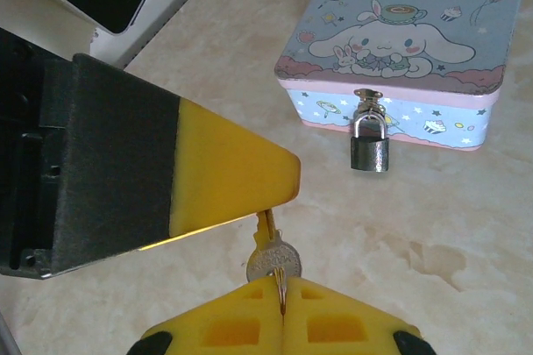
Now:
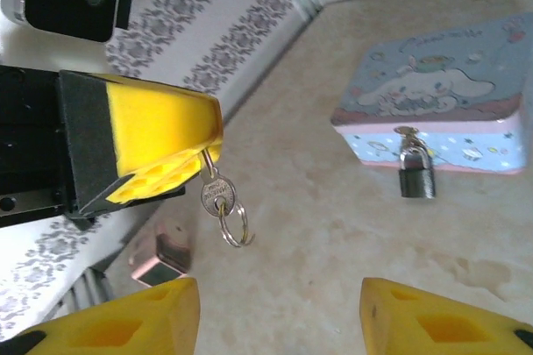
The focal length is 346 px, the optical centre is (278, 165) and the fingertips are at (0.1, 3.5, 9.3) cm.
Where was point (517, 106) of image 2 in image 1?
[501, 80]
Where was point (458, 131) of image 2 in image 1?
[429, 102]
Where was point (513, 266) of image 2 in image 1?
[468, 254]
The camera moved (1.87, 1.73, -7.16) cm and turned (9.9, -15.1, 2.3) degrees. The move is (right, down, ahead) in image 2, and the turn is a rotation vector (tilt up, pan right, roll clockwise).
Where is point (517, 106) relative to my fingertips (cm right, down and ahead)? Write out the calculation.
Same point in image 1: (501, 80)
Lens distortion: small
With the camera's turn undone = (501, 80) rotated by (-9.9, 15.1, -2.3) degrees = (645, 116)
Shift in x = 645 − 517 = 128 px
Pixels from centre = 645 − 278 = 367 px
Depth = (focal length × move right − pixels from centre × move ahead) ÷ shift = (346 × 1.87 − 367 × (-7.16)) ÷ 128 = (647.02 − (-2627.72)) ÷ 128 = 3274.74 ÷ 128 = 25.6 cm
Right of the camera ≈ 18.0 cm
Down from the camera ≈ -4.4 cm
From the fingertips = (right, down, depth) − fingertips = (18.0, -4.4, 25.6) − (0.1, 3.5, 9.3) = (17.9, -7.9, 16.3) cm
If I closed now, would that point be between the fingertips? no
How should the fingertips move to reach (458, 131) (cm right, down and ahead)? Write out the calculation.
Same point in image 1: (429, 102)
Lens distortion: small
With the camera's turn undone = (429, 102) rotated by (-9.9, 15.1, -2.3) degrees = (548, 148)
Shift in x = 548 − 458 = 90 px
Pixels from centre = 548 − 278 = 270 px
Depth = (focal length × move right − pixels from centre × move ahead) ÷ shift = (346 × 1.87 − 270 × (-7.16)) ÷ 90 = (647.02 − (-1933.2)) ÷ 90 = 2580.22 ÷ 90 = 28.7 cm
Right of the camera ≈ 15.1 cm
Down from the camera ≈ -2.8 cm
From the fingertips = (right, down, depth) − fingertips = (15.1, -2.8, 28.7) − (0.1, 3.5, 9.3) = (15.0, -6.3, 19.4) cm
If I closed now, would that point be between the fingertips? no
